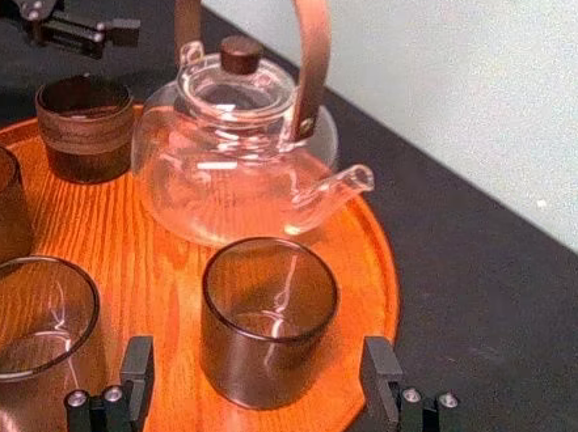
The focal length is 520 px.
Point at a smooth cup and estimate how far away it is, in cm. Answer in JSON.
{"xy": [268, 288], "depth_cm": 29.3}
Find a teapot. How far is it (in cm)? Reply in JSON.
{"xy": [235, 140], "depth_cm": 30.7}
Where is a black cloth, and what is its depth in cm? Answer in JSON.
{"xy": [541, 343], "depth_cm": 30.8}
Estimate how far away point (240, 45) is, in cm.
31.4
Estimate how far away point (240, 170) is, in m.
0.307
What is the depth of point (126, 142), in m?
0.381
